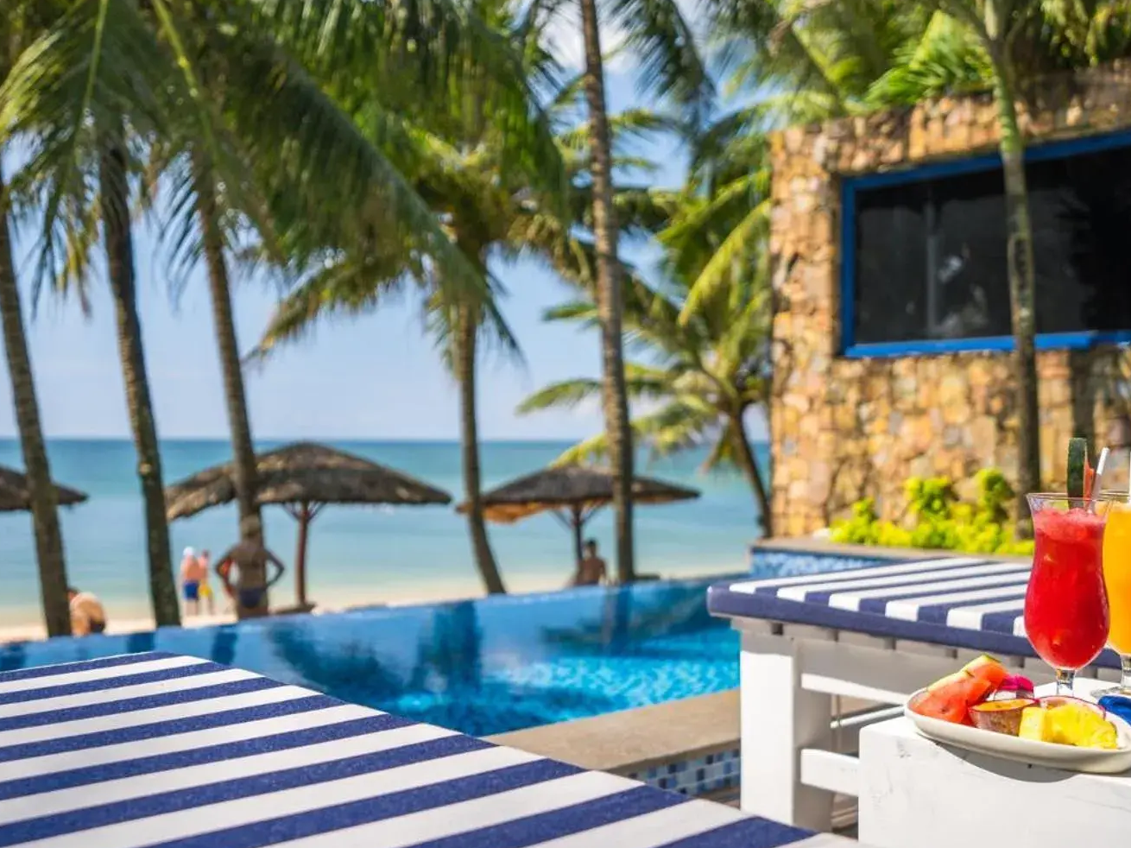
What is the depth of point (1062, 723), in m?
1.669
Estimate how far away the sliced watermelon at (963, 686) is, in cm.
179.3
